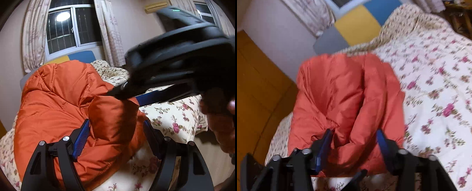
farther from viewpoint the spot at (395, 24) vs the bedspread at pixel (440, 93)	spot at (395, 24)
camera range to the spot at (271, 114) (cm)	118.5
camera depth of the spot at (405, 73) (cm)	27.9
